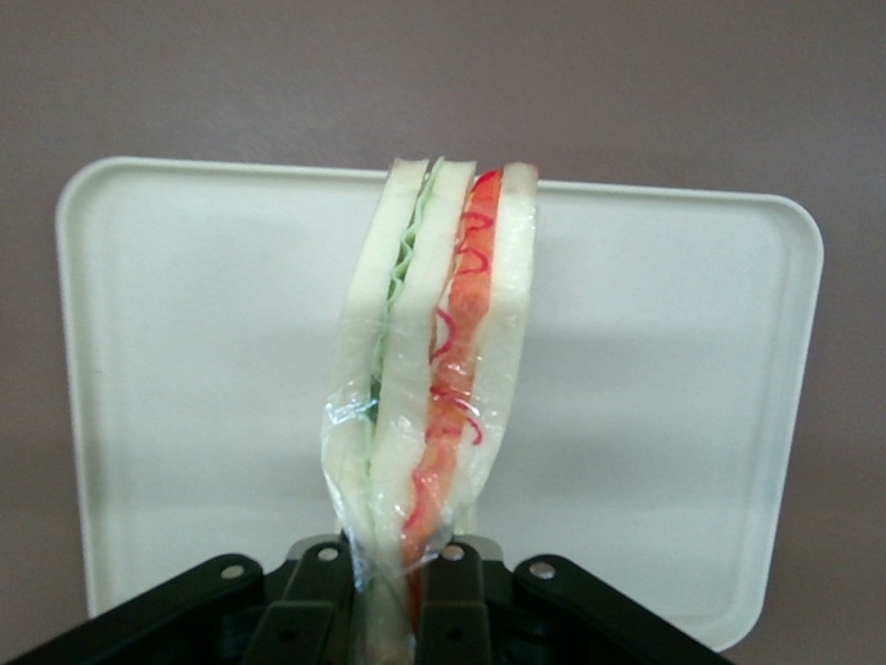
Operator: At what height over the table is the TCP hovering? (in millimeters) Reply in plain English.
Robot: The tips are 126 millimetres up.
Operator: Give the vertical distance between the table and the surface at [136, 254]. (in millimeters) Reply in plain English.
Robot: Its height is 0 millimetres.
